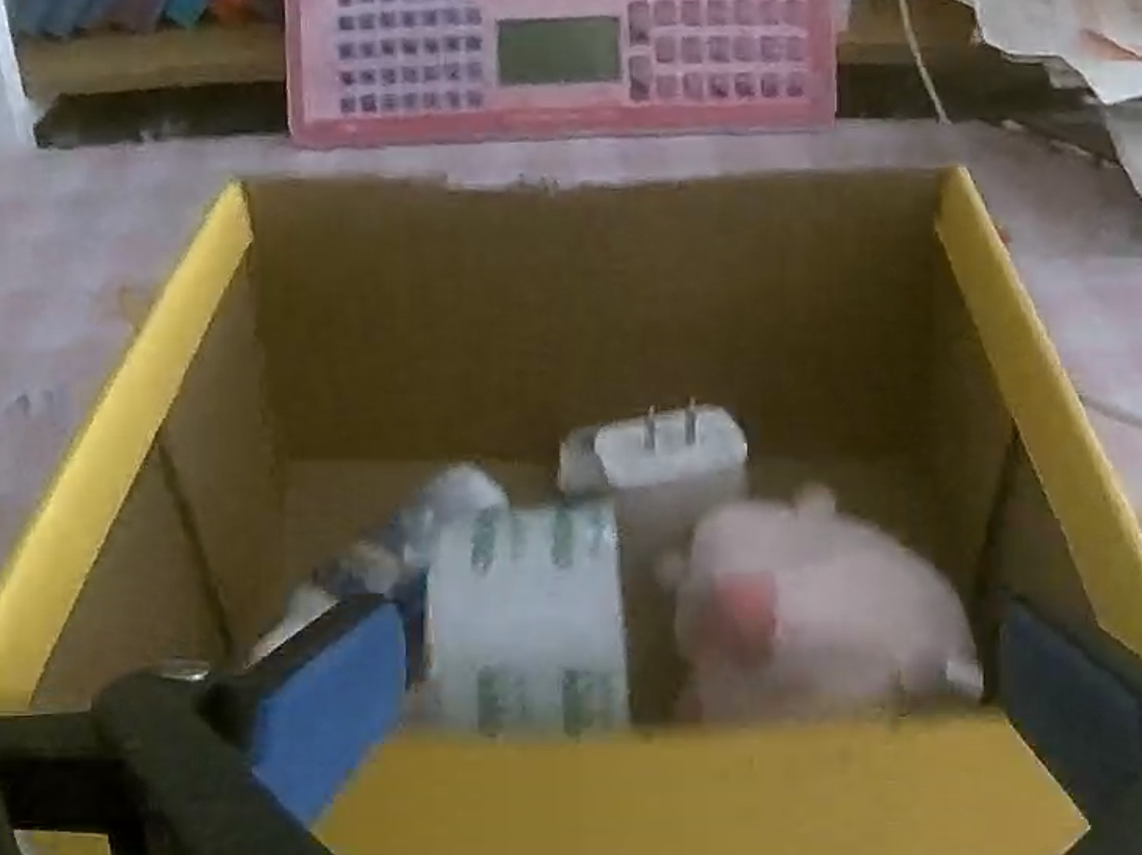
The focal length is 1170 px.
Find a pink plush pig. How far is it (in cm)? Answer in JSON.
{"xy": [815, 608], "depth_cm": 26.0}
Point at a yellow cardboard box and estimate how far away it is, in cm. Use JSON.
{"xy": [1050, 389], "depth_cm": 27.0}
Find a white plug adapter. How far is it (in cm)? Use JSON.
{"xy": [654, 454], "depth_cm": 34.7}
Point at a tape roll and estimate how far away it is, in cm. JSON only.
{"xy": [528, 624], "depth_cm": 25.6}
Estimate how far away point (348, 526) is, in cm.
39.2
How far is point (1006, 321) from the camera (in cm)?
30.5
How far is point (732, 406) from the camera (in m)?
0.406
